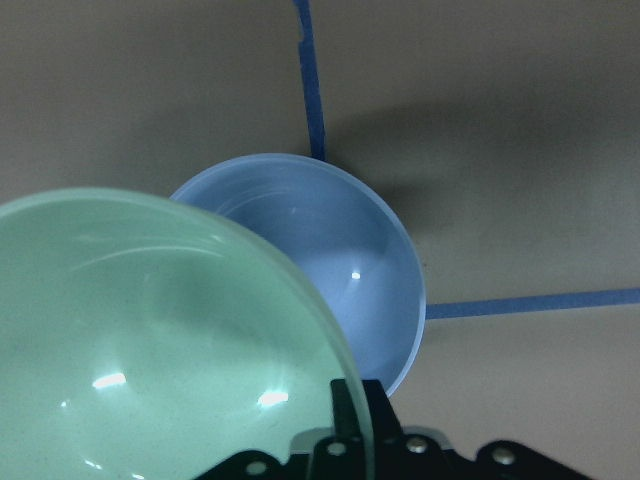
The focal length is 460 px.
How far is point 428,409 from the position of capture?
292 millimetres

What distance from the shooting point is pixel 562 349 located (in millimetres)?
279

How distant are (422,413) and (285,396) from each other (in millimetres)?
135

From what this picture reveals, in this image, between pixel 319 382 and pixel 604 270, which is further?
pixel 604 270

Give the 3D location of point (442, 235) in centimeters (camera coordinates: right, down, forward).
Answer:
(6.9, -0.2, 27.1)

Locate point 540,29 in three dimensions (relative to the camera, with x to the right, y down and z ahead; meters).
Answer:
(0.115, -0.111, 0.245)

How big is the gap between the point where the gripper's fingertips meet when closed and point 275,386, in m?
0.048

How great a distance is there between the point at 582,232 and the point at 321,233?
0.150 metres

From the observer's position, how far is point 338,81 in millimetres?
260

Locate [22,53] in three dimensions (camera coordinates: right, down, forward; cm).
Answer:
(-18.1, -11.1, 27.6)

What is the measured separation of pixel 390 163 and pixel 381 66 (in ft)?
0.175

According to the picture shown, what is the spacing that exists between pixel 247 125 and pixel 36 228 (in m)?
0.133

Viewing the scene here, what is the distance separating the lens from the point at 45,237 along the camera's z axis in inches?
6.77

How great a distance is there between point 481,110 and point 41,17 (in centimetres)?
26.0

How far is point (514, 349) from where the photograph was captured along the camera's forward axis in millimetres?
282

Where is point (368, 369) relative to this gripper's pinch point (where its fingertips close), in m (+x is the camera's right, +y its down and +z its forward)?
(0.012, 0.013, 0.095)

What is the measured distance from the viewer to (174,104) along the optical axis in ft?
0.894

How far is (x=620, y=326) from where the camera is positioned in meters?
0.273

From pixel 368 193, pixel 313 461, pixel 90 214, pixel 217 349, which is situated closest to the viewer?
pixel 313 461

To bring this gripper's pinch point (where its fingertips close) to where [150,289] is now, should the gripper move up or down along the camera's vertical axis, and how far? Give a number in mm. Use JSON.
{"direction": "up", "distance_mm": 38}

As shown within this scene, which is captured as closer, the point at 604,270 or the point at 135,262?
the point at 135,262

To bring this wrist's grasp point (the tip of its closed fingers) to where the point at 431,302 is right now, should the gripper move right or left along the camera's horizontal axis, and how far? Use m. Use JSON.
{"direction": "right", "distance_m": 0.053}

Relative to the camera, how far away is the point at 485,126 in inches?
10.13

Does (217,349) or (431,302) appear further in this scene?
(431,302)

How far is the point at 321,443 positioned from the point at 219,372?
0.095 meters

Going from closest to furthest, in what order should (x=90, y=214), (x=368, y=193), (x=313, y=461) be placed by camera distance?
(x=313, y=461)
(x=90, y=214)
(x=368, y=193)

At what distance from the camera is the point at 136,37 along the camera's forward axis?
0.267 meters
